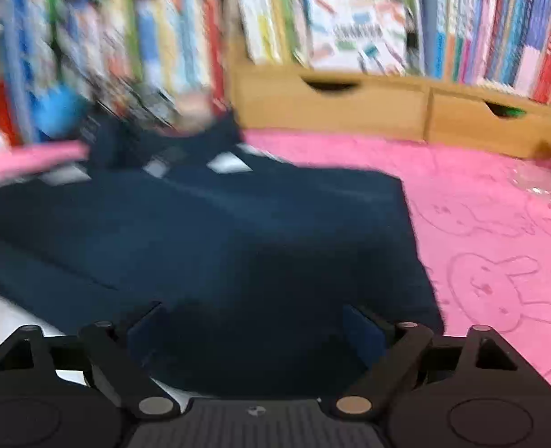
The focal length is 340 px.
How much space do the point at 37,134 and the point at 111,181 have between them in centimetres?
31.4

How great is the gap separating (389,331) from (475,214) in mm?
227

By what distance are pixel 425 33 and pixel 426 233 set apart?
0.28 meters

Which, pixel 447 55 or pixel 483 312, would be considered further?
pixel 447 55

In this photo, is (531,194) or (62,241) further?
(531,194)

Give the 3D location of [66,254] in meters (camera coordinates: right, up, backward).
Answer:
(-0.139, -0.020, -0.196)

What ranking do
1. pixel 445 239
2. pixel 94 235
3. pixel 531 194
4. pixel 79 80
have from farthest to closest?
1. pixel 79 80
2. pixel 531 194
3. pixel 445 239
4. pixel 94 235

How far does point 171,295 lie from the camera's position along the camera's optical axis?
17.6 centimetres

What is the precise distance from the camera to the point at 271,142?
388mm

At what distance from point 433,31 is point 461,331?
362 mm

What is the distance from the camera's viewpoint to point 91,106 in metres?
0.42

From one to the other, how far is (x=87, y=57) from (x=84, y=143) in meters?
0.13

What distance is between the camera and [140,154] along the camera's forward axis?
1.132ft

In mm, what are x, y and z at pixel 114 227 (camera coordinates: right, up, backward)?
(-110, -2, -216)

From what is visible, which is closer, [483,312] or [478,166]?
[483,312]

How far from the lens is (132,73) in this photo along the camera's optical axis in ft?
1.38

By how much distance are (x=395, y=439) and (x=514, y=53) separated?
1.680 ft

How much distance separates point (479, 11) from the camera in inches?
12.25

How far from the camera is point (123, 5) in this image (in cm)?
36.1

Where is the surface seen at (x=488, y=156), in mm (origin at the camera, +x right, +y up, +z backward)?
(271, 86, -365)

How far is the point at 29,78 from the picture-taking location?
38.0 centimetres

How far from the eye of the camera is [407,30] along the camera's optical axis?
0.37m

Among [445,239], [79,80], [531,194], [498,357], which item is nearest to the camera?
[498,357]
